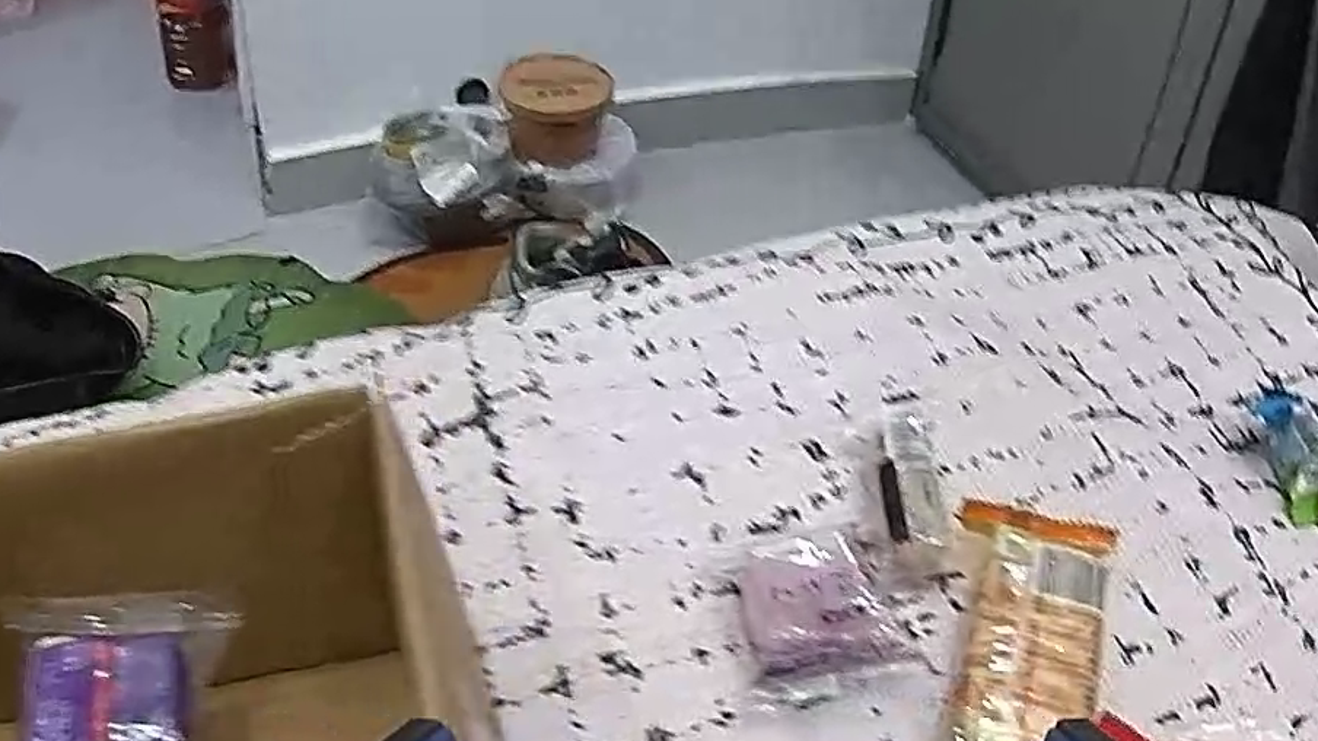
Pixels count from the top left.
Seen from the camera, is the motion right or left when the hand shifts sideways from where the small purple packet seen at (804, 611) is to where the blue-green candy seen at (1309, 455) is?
right

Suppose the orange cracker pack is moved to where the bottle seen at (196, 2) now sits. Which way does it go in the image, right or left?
left

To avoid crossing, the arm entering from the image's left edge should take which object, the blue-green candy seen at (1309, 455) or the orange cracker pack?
the orange cracker pack

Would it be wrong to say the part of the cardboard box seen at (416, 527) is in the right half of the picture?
yes

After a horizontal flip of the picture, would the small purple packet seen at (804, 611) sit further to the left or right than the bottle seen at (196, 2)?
left

